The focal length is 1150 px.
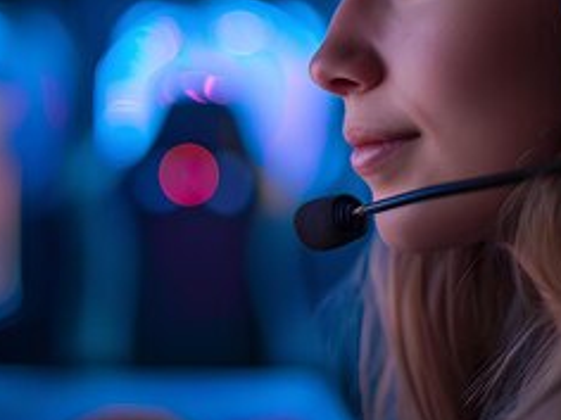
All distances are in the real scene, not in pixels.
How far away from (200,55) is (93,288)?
0.50 m

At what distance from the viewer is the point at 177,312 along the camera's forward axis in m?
2.11

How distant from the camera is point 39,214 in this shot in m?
2.23

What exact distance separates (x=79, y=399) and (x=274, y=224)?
0.62m

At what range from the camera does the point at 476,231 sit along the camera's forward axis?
772 millimetres

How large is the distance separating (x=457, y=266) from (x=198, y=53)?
4.59 ft

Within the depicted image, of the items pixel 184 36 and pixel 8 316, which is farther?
pixel 184 36

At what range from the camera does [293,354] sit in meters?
2.13

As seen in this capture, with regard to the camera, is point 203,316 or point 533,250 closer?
point 533,250

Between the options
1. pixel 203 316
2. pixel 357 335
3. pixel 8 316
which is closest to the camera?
pixel 357 335

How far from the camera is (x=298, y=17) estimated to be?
2.30 metres

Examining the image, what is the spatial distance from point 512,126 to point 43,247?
164cm

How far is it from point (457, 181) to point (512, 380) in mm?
207

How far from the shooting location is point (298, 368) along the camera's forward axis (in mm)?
2108

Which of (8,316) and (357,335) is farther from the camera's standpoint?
(8,316)

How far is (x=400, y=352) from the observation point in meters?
0.96

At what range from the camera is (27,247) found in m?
2.22

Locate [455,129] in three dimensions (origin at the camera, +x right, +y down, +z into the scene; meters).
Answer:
(0.11, -0.05, 0.73)

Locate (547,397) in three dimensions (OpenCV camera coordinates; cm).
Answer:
(15, 10, 67)

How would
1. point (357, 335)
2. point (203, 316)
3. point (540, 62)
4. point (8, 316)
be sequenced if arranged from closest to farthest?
1. point (540, 62)
2. point (357, 335)
3. point (8, 316)
4. point (203, 316)

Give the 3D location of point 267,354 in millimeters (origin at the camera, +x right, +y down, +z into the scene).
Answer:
(-26, 262, 2112)

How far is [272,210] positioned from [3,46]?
63 centimetres

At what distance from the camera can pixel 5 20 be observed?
2241mm
